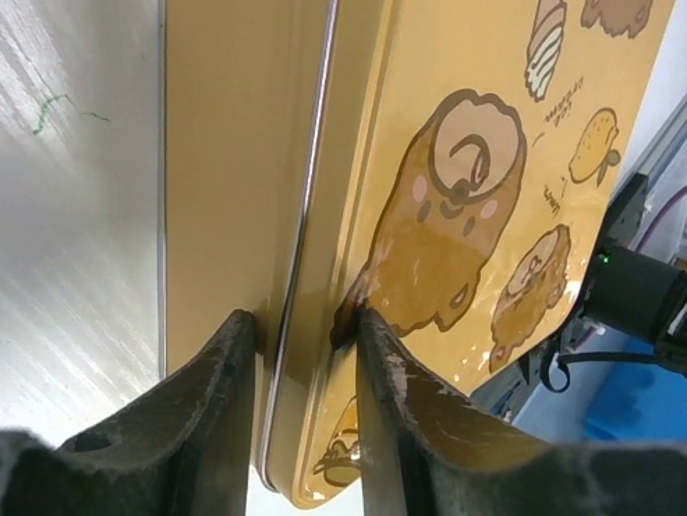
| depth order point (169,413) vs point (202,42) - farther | point (202,42) |
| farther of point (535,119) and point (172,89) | point (535,119) |
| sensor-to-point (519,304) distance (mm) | 227 |
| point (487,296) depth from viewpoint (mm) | 199 |
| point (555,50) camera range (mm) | 164 |
